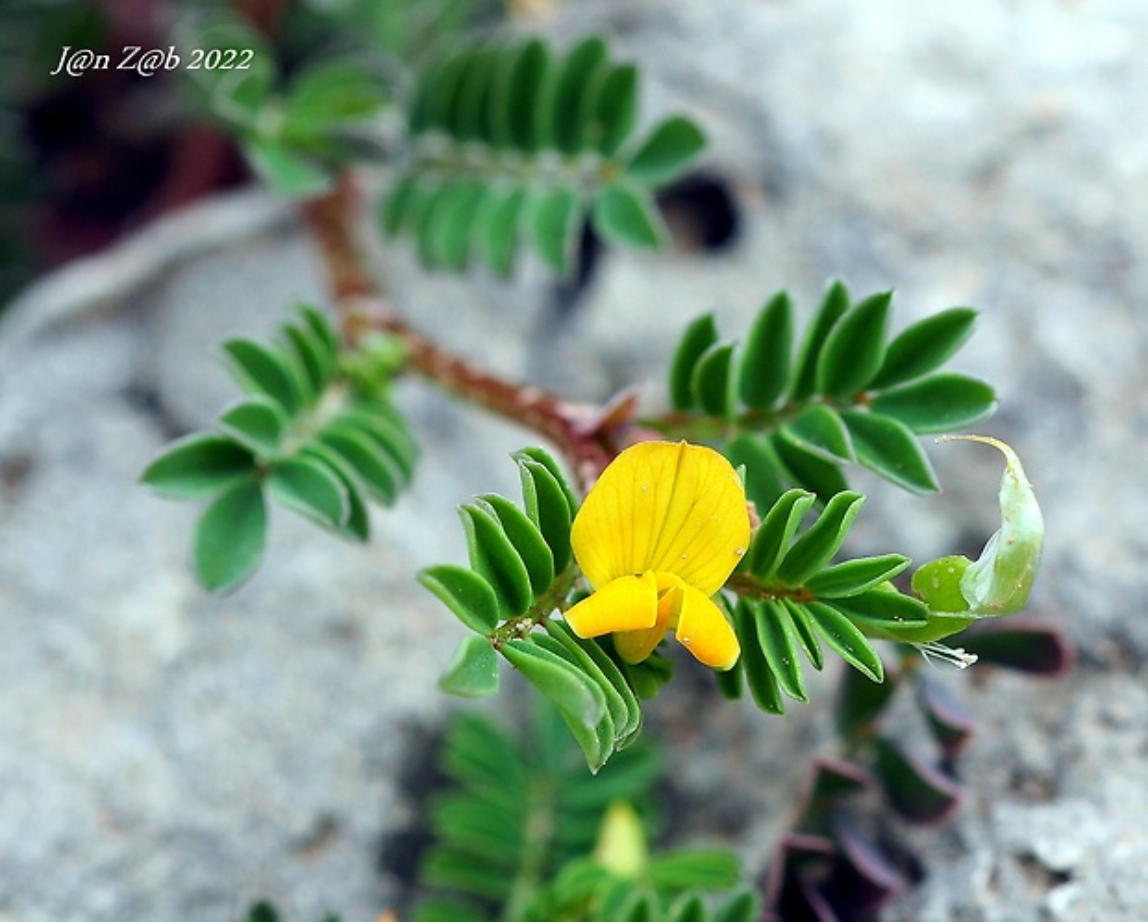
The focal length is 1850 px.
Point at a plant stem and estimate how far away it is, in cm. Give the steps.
Pixel: (449, 365)
Edge pixels: (304, 213), (604, 465)
Apparent size = √((604 - 304)² + (465 - 213)²) = 392 px
Physical size ≈ 1.8 cm
Distance = focal length × physical size / apparent size = 1850 × 1.8 / 392 = 8.5 cm
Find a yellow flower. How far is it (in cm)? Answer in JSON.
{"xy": [661, 550], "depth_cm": 6.4}
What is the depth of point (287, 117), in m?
0.096
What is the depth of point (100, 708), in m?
0.086
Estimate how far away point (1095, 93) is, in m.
0.099
